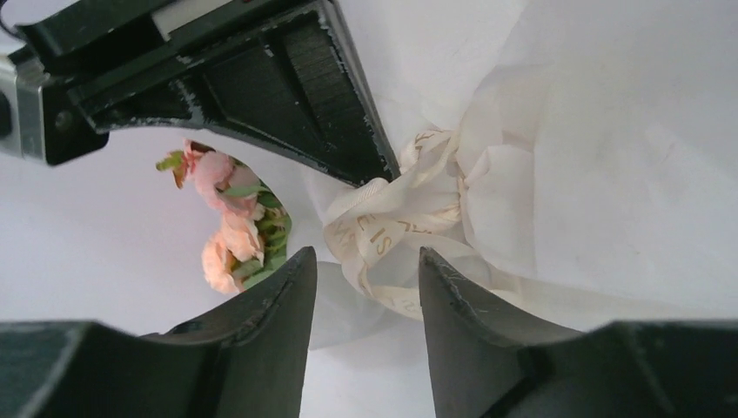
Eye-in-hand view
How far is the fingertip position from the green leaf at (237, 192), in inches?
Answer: 8.6
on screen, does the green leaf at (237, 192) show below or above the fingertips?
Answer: above
